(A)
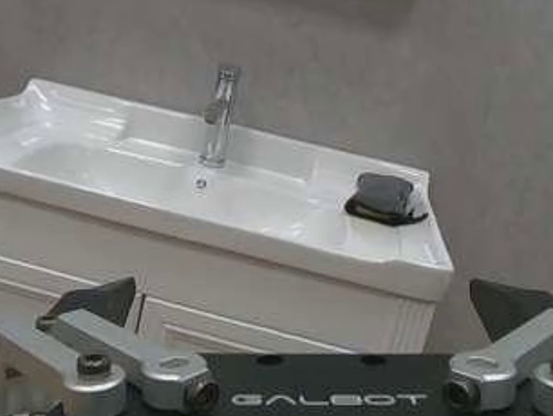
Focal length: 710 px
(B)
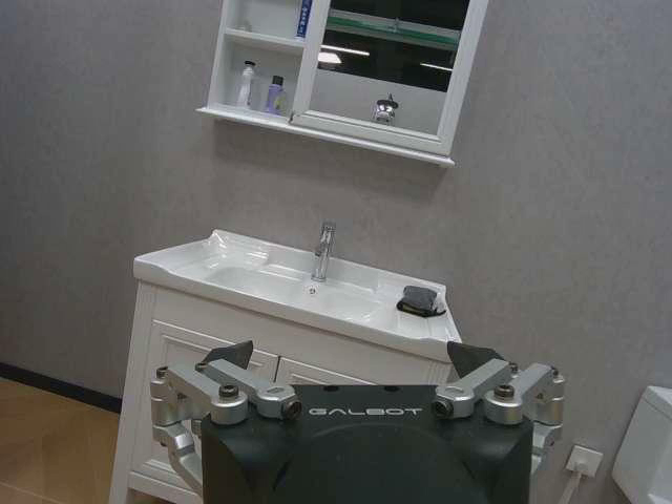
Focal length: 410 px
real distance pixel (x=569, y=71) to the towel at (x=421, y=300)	80 centimetres
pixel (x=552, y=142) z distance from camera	122 centimetres
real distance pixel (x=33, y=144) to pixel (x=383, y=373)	151 centimetres
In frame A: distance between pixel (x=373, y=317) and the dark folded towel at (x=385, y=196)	32 centimetres
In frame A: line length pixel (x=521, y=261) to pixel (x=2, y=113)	101 centimetres
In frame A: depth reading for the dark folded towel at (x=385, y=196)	122 centimetres
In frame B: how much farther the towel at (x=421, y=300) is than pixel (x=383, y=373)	26 centimetres
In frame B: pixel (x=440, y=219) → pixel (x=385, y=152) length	29 centimetres
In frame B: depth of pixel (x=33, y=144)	150 centimetres
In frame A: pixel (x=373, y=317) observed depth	95 centimetres
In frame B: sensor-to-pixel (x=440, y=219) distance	131 centimetres
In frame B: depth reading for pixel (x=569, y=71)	118 centimetres
